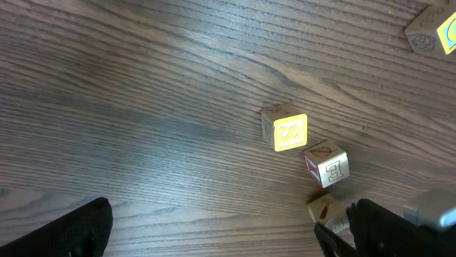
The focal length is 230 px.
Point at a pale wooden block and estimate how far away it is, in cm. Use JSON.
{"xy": [325, 157], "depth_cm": 22.1}
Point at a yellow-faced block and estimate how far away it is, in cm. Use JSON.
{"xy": [283, 122], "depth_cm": 18.8}
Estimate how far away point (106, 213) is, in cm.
9.1
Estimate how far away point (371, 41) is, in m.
0.212
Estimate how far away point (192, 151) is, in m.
0.215
